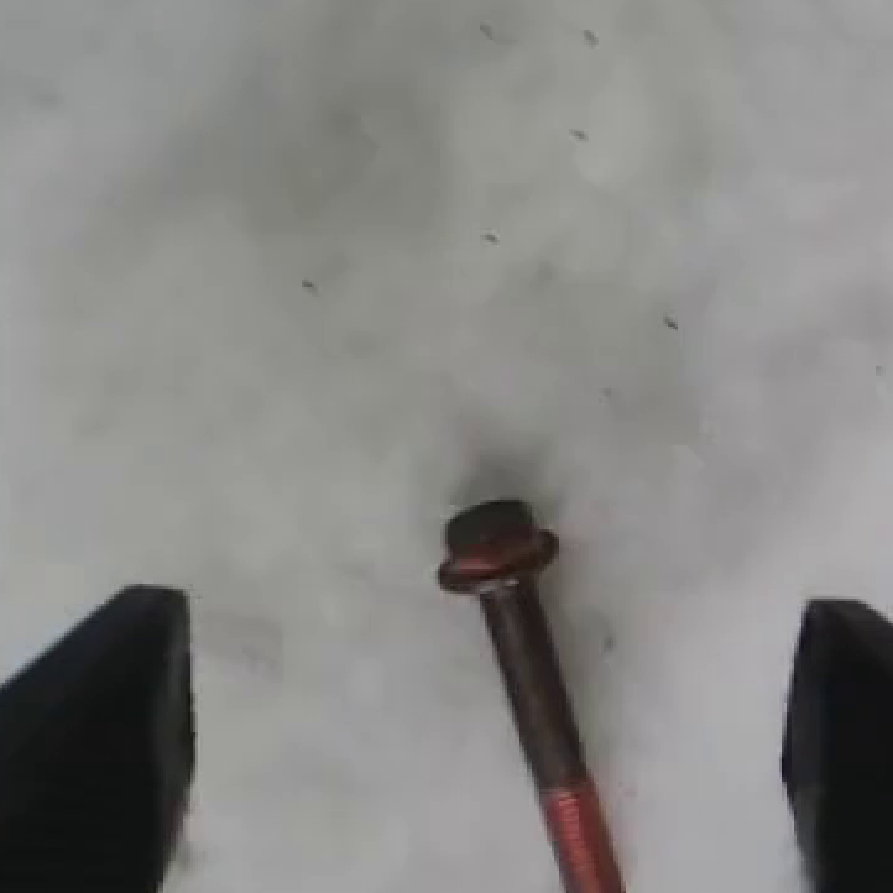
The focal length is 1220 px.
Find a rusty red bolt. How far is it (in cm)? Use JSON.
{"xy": [498, 552], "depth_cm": 19.0}
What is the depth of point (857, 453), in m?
0.216
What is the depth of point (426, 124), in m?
0.202
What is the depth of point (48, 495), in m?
0.195
